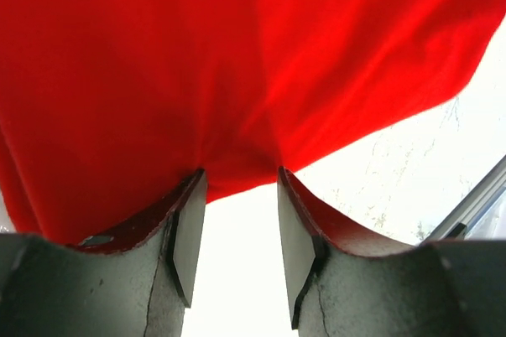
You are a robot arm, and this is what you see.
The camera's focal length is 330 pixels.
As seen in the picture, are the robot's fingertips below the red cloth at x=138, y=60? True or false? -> true
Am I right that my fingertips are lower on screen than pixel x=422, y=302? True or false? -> false
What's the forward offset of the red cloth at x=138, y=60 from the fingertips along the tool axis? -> approx. 1.5 cm
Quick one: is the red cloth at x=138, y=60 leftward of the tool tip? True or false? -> true
